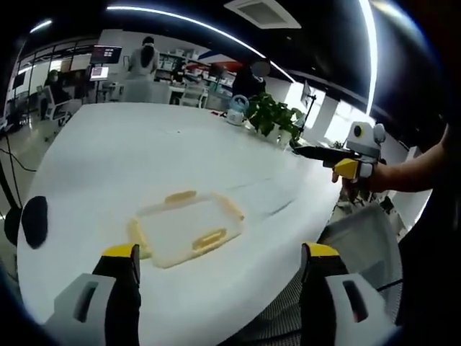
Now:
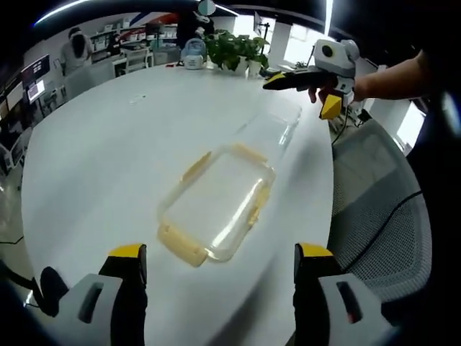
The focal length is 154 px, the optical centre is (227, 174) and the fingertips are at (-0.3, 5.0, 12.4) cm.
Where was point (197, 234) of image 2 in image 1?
[152, 239]
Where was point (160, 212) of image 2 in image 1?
[137, 213]
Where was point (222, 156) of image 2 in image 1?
[208, 201]
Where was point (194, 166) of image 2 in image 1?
[177, 195]
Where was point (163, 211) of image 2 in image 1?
[140, 216]
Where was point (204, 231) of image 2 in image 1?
[158, 241]
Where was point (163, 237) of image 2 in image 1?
[129, 227]
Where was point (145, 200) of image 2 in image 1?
[132, 202]
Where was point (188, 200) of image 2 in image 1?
[161, 216]
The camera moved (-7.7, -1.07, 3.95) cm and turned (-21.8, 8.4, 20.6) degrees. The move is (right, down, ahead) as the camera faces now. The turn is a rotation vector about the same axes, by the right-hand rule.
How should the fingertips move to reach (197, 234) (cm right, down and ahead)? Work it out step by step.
Same point in image 1: (152, 239)
Lens distortion: too large to triangulate
Depth by eye ≈ 16.9 cm
Right of the camera ≈ -3.6 cm
Down from the camera ≈ 7.1 cm
Offset = (right, down, depth) - fingertips = (-3.6, 7.1, 16.9) - (-0.3, 5.0, 12.4) = (-3.3, 2.1, 4.5) cm
Between the fingers? no
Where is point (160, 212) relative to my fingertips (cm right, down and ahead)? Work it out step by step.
Same point in image 1: (137, 213)
Lens distortion: too large to triangulate
Depth by eye ≈ 17.9 cm
Right of the camera ≈ -8.6 cm
Down from the camera ≈ 4.8 cm
Offset = (right, down, depth) - fingertips = (-8.6, 4.8, 17.9) - (-0.3, 5.0, 12.4) = (-8.3, -0.2, 5.5) cm
Between the fingers? no
